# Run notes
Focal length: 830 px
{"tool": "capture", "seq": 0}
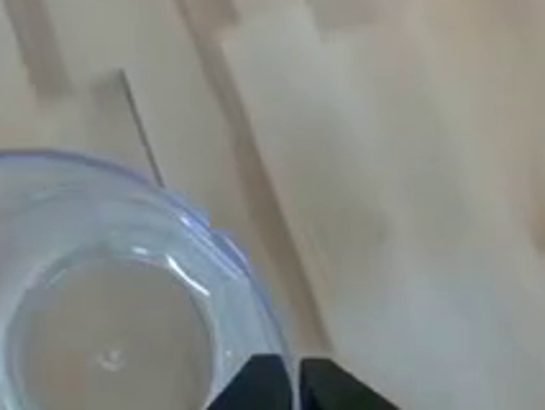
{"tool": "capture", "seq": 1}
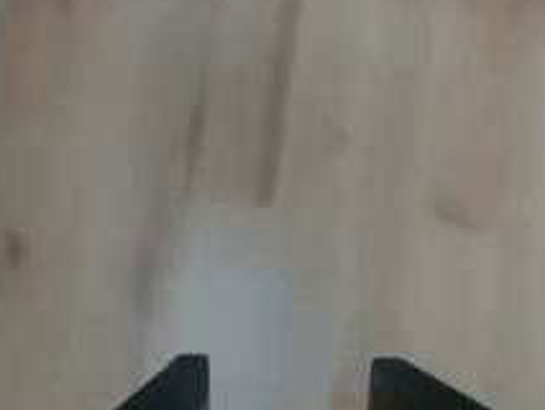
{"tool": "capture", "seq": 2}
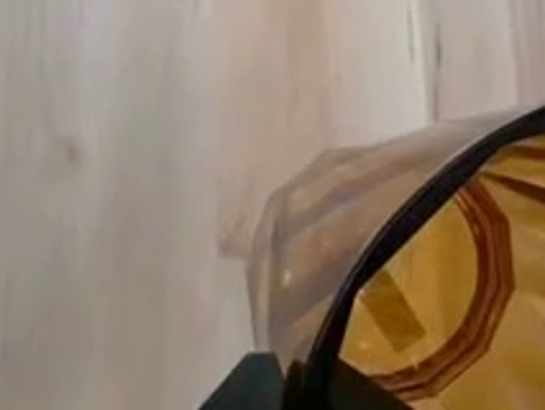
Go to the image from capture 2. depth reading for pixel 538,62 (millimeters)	376
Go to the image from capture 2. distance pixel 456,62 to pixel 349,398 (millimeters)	291
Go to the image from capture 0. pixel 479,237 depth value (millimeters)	343
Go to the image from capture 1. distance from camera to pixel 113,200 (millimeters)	422
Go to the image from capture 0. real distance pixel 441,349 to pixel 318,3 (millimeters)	160
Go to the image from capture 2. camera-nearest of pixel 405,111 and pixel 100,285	pixel 100,285
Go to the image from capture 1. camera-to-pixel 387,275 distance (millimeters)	453
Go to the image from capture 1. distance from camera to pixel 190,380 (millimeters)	100
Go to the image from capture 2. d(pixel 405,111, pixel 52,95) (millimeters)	142
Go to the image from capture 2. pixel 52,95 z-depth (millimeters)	296
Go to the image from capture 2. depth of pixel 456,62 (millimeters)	361
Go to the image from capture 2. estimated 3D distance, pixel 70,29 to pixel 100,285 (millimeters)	97
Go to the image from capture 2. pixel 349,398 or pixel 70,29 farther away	pixel 70,29
